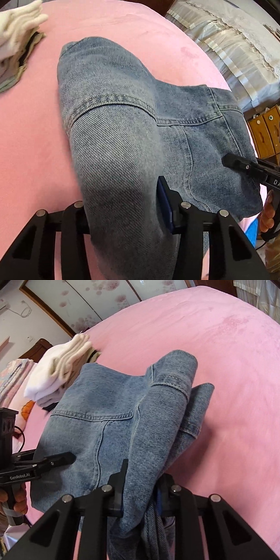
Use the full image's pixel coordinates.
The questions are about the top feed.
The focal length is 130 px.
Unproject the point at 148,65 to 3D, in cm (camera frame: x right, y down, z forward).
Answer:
(2.6, -20.4, 32.1)

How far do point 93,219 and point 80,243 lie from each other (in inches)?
0.89

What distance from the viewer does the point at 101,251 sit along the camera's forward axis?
62 millimetres

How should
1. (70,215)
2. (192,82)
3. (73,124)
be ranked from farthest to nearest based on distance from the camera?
1. (192,82)
2. (73,124)
3. (70,215)

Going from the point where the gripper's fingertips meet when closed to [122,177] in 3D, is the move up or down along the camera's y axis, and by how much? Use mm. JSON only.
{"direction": "up", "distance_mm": 19}

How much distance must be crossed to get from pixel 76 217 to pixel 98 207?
0.58 inches

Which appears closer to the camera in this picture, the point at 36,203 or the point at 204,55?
the point at 36,203

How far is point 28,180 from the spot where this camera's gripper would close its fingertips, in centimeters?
14.7

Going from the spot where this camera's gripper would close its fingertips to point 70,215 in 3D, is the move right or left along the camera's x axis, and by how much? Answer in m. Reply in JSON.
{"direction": "left", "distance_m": 0.029}

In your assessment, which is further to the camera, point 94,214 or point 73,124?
point 73,124

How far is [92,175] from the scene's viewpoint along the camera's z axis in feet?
0.241

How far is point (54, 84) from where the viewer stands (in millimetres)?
200

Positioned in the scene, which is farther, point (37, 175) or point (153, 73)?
point (153, 73)

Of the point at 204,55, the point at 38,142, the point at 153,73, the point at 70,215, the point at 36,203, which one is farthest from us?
the point at 204,55

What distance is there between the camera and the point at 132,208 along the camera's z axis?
0.070 m

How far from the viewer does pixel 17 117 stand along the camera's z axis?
5.94 inches

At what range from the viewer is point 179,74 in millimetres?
356

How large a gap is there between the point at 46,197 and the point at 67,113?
0.128 metres

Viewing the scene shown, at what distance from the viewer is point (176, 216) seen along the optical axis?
0.218 feet

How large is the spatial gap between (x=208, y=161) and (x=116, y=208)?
0.153 metres

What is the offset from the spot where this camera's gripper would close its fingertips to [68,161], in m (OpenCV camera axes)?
(-0.092, -0.010, 0.039)

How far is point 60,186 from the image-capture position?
151 mm

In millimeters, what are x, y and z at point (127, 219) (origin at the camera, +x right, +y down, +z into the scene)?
(-6, 46, 67)

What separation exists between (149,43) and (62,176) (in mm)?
482

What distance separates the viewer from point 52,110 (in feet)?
0.602

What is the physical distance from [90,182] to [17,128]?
19.1 cm

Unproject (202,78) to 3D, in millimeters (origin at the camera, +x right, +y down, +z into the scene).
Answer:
(226, -220, 401)
